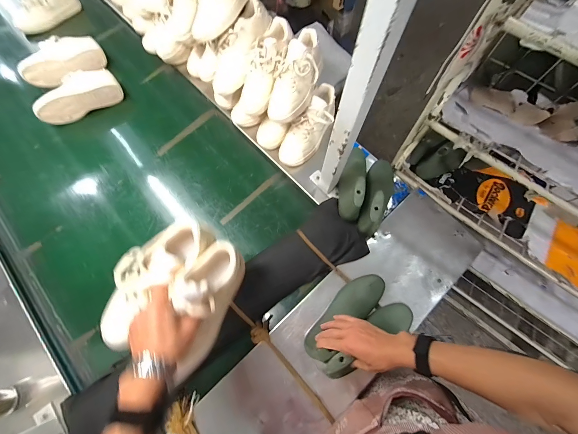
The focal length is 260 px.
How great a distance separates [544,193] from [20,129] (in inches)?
60.02

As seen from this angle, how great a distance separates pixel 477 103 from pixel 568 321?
77.5 cm

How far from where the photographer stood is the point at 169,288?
407 mm

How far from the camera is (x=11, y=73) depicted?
1.05 meters

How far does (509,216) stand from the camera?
2.551 feet

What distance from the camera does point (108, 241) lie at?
0.77m

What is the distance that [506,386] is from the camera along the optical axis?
34.8 centimetres

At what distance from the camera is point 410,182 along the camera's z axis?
773mm

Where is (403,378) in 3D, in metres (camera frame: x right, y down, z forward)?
(0.266, 0.375, 0.601)

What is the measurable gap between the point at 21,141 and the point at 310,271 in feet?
3.50

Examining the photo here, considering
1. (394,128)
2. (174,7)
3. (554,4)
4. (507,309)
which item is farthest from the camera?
(394,128)

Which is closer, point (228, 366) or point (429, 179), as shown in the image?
point (228, 366)

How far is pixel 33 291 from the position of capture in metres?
0.72

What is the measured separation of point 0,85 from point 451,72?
155.0 centimetres

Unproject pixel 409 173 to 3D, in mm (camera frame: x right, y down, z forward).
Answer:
(378, -135, 811)

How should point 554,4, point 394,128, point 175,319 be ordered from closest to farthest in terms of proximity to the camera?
point 175,319, point 554,4, point 394,128

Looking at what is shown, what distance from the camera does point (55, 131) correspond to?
903mm

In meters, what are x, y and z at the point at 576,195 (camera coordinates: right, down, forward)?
(0.598, -0.045, 0.540)

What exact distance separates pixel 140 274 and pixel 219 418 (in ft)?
1.42

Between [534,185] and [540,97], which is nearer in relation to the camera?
[534,185]

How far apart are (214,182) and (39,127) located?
2.185 ft

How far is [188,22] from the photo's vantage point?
759 millimetres

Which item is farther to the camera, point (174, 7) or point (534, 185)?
point (174, 7)
